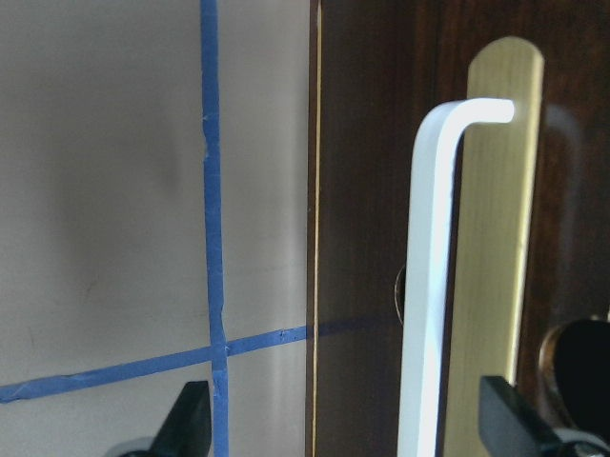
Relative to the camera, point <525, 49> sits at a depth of 14 cm.
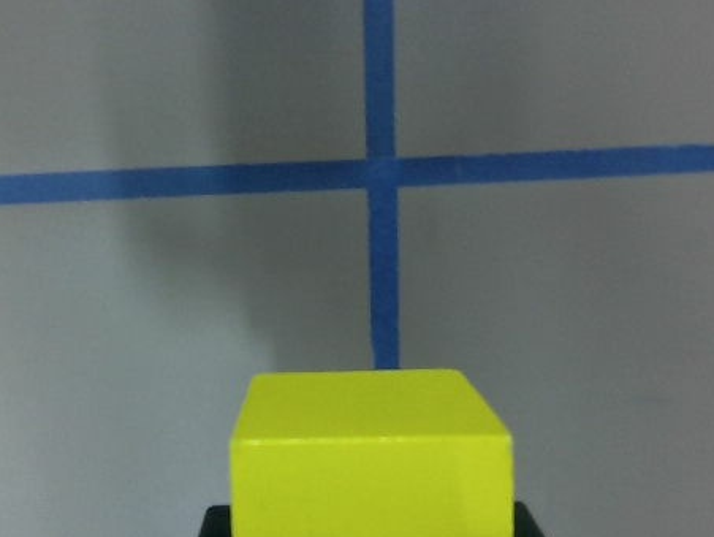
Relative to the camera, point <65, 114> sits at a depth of 24 cm.
